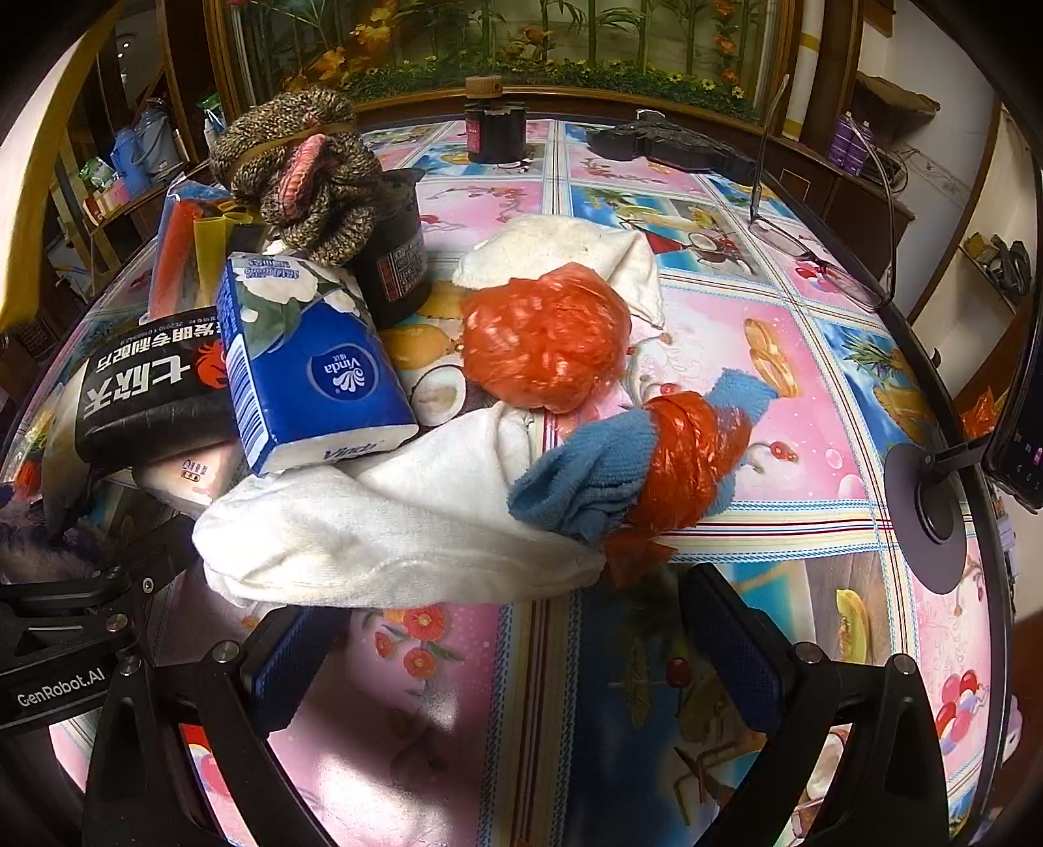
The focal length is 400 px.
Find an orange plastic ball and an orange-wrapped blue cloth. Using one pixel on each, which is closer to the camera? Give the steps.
Orange plastic ball: at (548, 339), depth ≈ 12.7 cm
Orange-wrapped blue cloth: at (639, 462), depth ≈ 10.1 cm
Comparison: 10.1 < 12.7
Closer: orange-wrapped blue cloth
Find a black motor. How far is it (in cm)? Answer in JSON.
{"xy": [392, 260], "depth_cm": 15.0}
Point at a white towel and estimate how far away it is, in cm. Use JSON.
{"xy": [392, 528], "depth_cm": 9.7}
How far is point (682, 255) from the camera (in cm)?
21.4
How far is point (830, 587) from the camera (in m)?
0.10
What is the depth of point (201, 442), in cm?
10.5
